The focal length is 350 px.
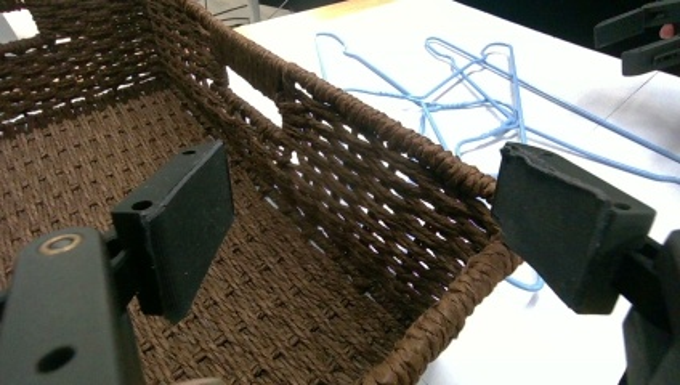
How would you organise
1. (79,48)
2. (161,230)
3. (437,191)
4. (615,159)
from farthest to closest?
(615,159) > (79,48) > (437,191) > (161,230)

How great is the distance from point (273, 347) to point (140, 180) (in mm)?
174

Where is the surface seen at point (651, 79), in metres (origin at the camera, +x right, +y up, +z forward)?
(0.412, 0.150, 0.456)

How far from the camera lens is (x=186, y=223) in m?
0.076

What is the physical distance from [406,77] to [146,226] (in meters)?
0.408

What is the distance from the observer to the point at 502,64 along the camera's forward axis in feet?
1.533

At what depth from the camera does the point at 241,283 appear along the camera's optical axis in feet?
0.709

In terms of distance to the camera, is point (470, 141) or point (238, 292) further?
point (470, 141)

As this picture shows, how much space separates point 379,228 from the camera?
0.591 feet

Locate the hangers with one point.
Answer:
(483, 89)

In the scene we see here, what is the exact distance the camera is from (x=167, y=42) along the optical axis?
316 mm

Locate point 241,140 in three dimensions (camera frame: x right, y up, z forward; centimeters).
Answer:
(-7.6, 4.0, 26.8)

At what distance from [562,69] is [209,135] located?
45.8cm

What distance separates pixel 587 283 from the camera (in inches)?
2.80

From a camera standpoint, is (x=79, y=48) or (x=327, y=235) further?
(x=79, y=48)

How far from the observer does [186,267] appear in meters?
0.077

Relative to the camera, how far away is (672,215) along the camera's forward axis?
11.28 inches

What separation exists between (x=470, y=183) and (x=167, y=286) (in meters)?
0.103
